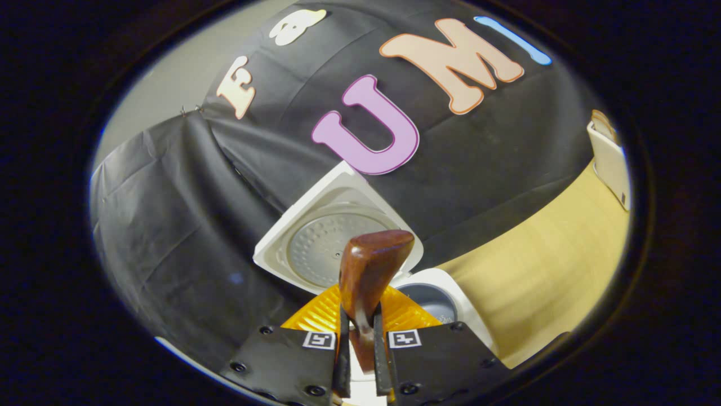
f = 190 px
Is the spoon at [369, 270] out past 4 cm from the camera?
yes
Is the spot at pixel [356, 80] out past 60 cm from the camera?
no
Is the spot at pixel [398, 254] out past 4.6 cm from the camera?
yes
